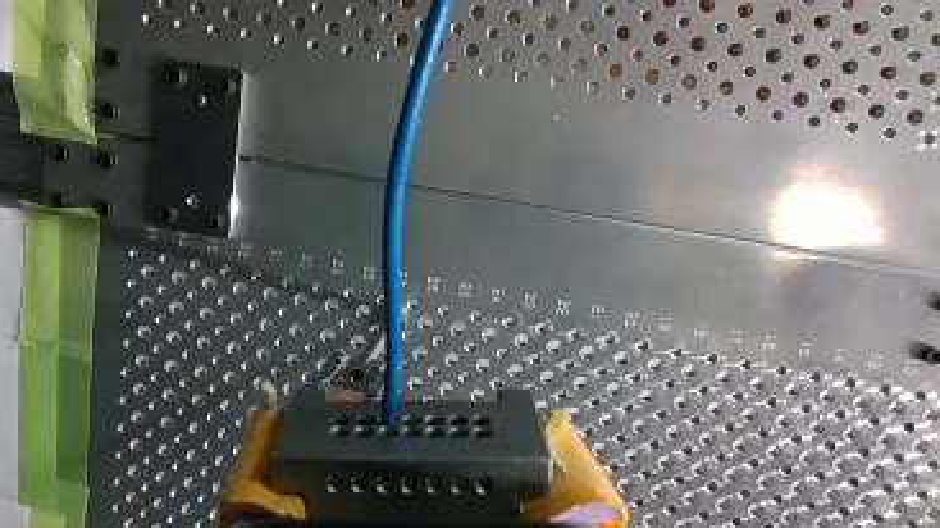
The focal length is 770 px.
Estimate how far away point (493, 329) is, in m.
0.475
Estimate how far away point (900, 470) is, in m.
0.461
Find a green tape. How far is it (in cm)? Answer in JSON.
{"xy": [52, 121], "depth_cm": 47.5}
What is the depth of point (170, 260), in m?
0.489
